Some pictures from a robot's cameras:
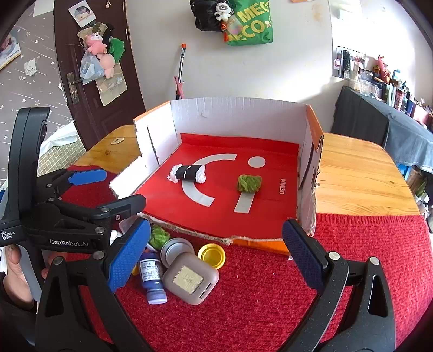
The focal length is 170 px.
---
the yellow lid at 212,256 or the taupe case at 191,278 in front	the taupe case
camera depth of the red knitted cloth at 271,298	13.0 cm
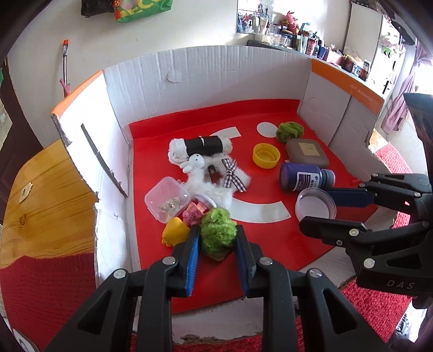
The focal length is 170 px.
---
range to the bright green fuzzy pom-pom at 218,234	10.3 cm
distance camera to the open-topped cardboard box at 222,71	16.5 cm
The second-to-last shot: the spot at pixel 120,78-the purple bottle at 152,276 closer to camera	the purple bottle at 152,276
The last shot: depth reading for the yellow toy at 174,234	11.5 cm
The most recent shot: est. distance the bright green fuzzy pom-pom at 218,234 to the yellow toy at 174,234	3.4 cm
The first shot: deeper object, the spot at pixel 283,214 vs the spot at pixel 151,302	the spot at pixel 283,214
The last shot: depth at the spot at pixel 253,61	16.1 cm
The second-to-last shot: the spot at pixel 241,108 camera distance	29.2 cm
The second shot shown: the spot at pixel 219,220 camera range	11.0 cm
